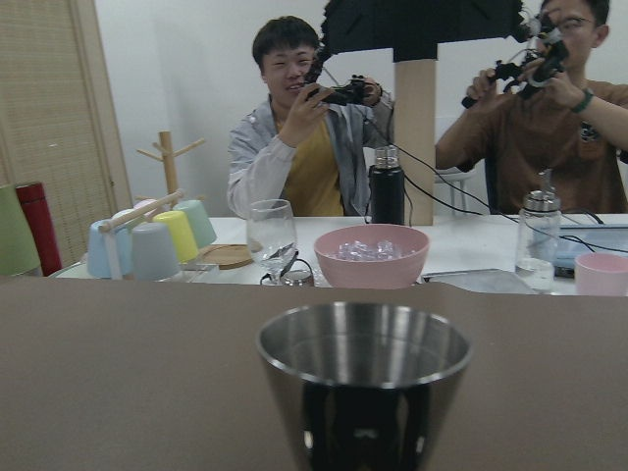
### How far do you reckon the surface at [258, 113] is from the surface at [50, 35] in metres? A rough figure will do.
0.87 m.

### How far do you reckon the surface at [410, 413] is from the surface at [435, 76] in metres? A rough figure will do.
1.02 m.

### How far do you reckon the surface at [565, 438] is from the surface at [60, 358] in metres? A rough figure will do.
0.48 m.

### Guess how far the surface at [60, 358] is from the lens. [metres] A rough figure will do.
0.48 m.

